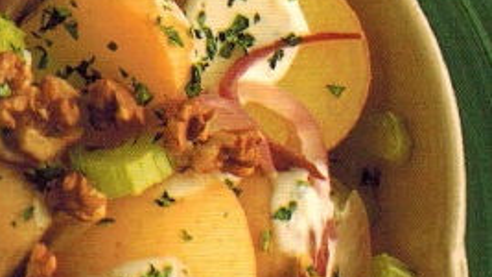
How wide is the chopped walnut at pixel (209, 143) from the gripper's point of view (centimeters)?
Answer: 1.3 cm
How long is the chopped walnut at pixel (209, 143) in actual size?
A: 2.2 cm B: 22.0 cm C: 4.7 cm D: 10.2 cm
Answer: A
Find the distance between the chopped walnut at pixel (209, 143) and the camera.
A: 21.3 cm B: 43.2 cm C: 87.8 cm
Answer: B
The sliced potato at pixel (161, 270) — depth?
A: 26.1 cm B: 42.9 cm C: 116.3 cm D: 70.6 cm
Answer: B
